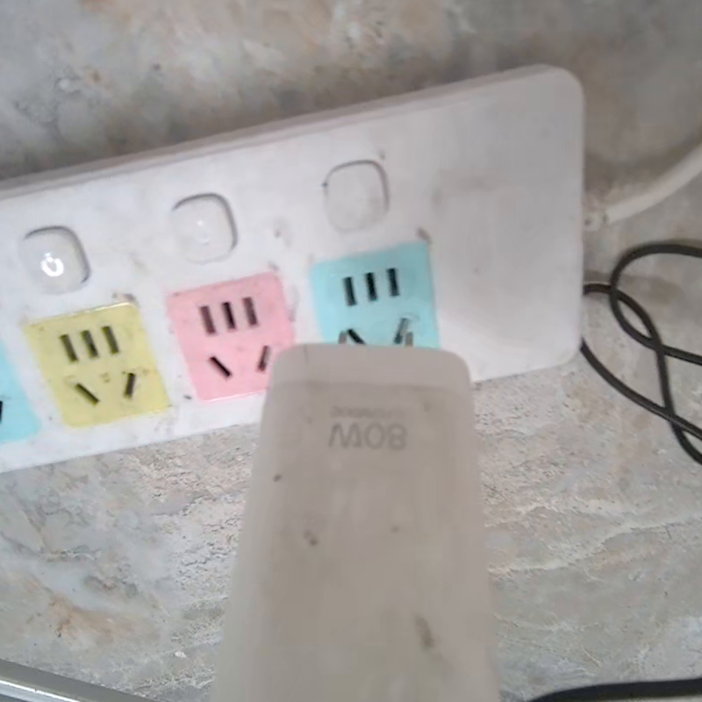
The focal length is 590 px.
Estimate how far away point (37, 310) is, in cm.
17.3
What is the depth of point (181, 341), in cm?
17.9
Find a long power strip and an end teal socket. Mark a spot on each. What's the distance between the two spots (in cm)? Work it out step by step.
Long power strip: at (501, 197), depth ≈ 16.2 cm
End teal socket: at (372, 287), depth ≈ 17.3 cm
Offset across the image ≈ 4.1 cm
Depth offset = 17.3 - 16.2 = 1.1 cm
Straight-line distance = sqrt(offset across the image^2 + depth offset^2) = sqrt(4.1^2 + 1.1^2) = 4.2 cm
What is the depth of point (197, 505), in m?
0.242
